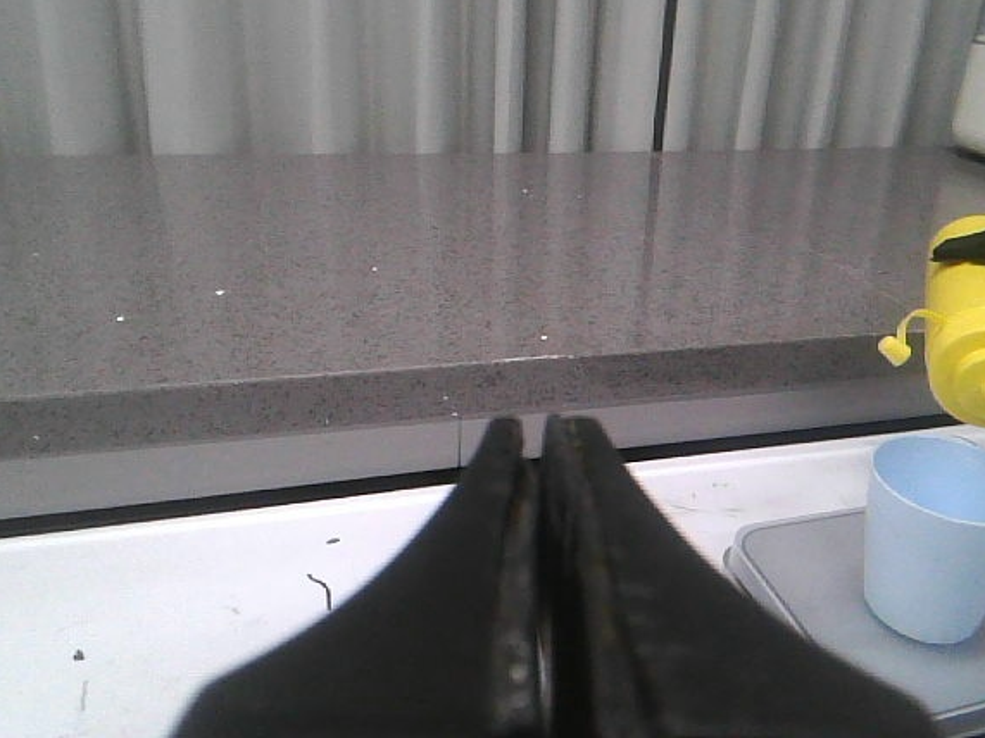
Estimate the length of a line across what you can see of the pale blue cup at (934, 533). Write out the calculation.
True size ≈ 10.4 cm
Endpoints: (897, 632), (969, 442)
Apparent size = √((969 − 897)² + (632 − 442)²) = 203 px
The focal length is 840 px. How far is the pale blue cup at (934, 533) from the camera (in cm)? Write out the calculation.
Depth = focal length × true size ÷ apparent size = 840 × 10.4 ÷ 203 = 43.0 cm
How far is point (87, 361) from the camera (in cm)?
55.1
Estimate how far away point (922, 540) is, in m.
0.399
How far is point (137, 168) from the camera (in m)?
1.012
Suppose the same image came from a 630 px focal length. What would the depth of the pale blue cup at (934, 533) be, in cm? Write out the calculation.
Depth = focal length × true size ÷ apparent size = 630 × 10.4 ÷ 203 = 32.3 cm
